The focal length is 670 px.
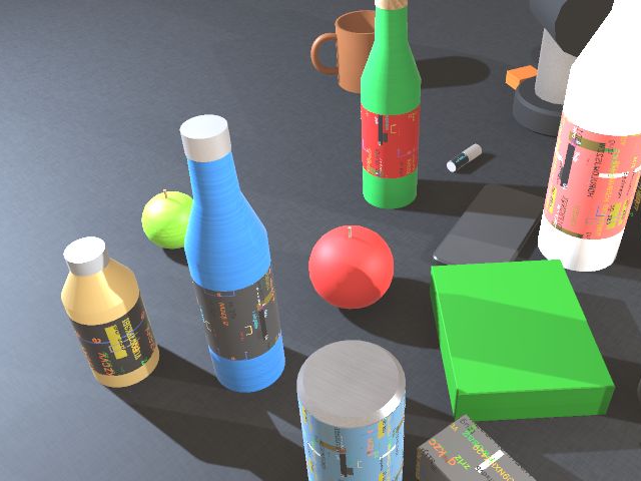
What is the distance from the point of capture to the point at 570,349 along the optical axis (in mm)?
519

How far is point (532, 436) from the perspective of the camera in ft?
1.65

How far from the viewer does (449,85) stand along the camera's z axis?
94.1cm

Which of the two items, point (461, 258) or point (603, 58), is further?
point (461, 258)

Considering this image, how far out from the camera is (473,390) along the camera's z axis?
49.5cm

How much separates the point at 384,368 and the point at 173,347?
0.25 metres

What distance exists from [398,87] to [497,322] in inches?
9.58

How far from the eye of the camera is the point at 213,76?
39.48 inches

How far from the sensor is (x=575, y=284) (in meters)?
0.62

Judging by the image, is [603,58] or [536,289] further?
[536,289]

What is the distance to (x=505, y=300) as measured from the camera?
0.56 m

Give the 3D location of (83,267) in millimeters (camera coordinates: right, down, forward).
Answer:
(-173, 19, 496)

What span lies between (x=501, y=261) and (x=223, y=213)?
0.31 meters

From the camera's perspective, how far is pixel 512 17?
3.654 feet

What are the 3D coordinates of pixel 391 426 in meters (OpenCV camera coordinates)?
(0.042, 0.110, 0.395)

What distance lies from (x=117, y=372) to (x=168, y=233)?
161 millimetres

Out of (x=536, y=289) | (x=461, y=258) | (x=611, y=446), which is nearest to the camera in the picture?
(x=611, y=446)
